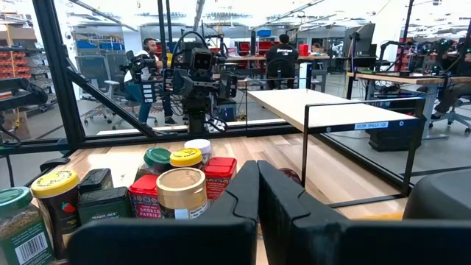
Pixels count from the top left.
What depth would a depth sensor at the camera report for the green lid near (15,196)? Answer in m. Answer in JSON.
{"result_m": 0.277}
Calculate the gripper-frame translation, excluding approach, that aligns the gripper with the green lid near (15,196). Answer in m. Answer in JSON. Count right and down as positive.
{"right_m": -0.266, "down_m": 0.112}
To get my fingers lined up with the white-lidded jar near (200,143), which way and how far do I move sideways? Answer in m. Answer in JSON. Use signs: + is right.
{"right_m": -0.072}
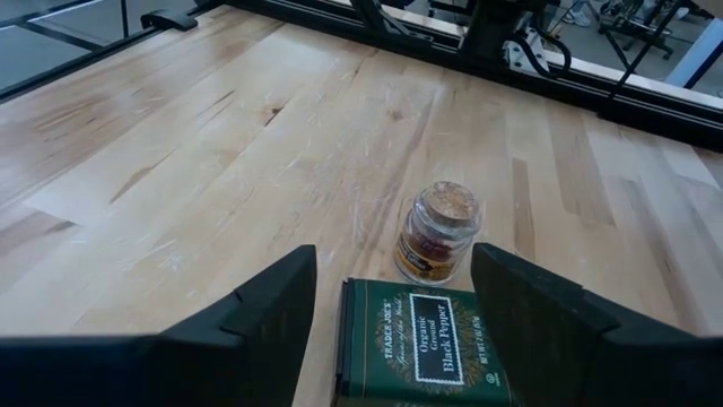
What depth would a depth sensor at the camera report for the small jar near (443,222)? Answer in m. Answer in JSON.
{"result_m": 0.196}
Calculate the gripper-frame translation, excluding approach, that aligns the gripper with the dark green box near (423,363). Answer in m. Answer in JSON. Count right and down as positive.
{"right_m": 0.017, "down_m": 0.067}
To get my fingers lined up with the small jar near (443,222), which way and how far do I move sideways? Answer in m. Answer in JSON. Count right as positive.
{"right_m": 0.034}
